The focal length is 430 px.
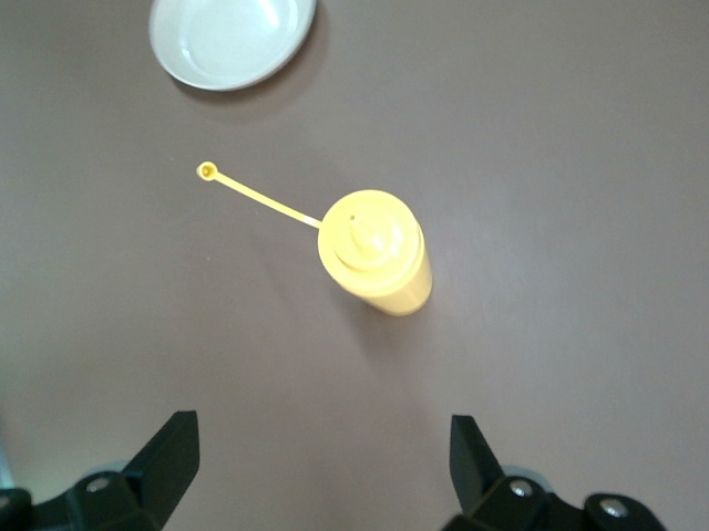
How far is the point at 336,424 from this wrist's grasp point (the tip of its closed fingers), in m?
0.247

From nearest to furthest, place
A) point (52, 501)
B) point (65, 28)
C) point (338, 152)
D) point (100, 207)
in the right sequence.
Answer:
point (52, 501)
point (338, 152)
point (100, 207)
point (65, 28)

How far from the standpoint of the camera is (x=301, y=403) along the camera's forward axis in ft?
1.330

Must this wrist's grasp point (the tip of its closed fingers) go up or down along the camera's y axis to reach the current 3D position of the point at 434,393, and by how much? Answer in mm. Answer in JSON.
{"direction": "down", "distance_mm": 53}

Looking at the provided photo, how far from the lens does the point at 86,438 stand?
44.4cm

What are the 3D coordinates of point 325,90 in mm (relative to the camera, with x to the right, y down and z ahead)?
(-35, -192, 462)

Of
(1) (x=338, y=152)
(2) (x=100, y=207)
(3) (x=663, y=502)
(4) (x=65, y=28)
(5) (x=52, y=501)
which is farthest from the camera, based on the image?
(4) (x=65, y=28)

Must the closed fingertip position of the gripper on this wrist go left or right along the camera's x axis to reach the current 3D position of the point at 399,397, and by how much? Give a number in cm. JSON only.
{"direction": "right", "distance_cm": 4.9}

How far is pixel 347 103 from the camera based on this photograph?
1.488 ft

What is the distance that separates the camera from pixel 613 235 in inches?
14.81

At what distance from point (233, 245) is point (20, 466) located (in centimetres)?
32.8

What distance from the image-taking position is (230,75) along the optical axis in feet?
1.581

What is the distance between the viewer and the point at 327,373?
1.331 feet

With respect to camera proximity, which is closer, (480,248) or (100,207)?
(480,248)

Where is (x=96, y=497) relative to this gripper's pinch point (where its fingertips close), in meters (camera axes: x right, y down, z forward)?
(-0.050, -0.006, -0.064)

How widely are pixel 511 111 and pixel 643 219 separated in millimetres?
156

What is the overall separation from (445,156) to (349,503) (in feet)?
1.104

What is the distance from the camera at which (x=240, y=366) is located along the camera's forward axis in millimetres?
424

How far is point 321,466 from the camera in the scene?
39.0cm

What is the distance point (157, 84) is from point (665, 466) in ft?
2.098

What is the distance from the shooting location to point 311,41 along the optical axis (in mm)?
478

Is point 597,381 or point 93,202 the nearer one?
point 597,381

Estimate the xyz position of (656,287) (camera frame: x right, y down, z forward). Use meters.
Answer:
(0.254, 0.017, 0.361)

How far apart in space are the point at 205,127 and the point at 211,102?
0.105 feet

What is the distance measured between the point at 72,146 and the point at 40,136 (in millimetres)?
54

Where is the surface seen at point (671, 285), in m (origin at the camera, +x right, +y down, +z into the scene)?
(0.266, 0.016, 0.359)

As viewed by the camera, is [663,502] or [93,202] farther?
[93,202]
